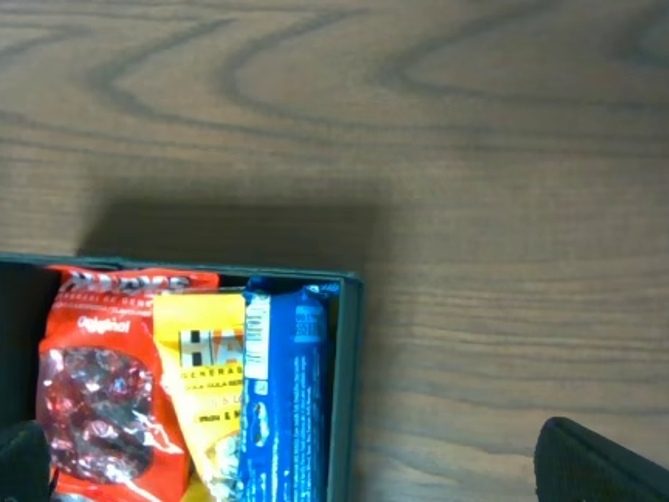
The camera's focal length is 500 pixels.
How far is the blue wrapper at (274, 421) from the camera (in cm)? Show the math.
True size ≈ 4.0 cm
Edges: (241, 420), (325, 424)
Apparent size = √((325 − 241)² + (424 − 420)²) = 84 px
Depth = focal length × true size ÷ apparent size = 500 × 4.0 ÷ 84 = 23.8 cm
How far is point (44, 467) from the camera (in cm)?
9.7
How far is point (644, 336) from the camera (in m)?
0.27
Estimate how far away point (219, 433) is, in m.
0.27
